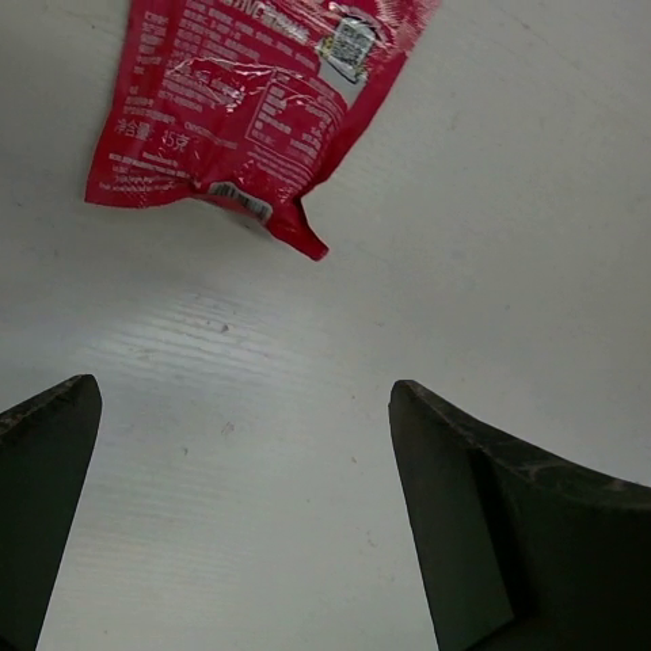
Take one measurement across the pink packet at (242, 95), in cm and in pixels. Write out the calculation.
Real size ≈ 8.3 cm
Opposite edges: (118, 64), (367, 127)
Apparent size = √((367 - 118)² + (127 - 64)²) = 257 px
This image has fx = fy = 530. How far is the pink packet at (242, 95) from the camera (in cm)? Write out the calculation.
Distance from the camera = focal length × real size / apparent size = 530 × 8.3 / 257 = 17.1 cm
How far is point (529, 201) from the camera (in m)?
0.225
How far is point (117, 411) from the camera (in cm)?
20.5
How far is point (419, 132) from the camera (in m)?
0.200
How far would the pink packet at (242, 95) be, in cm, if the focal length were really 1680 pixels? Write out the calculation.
Distance from the camera = focal length × real size / apparent size = 1680 × 8.3 / 257 = 54.3 cm
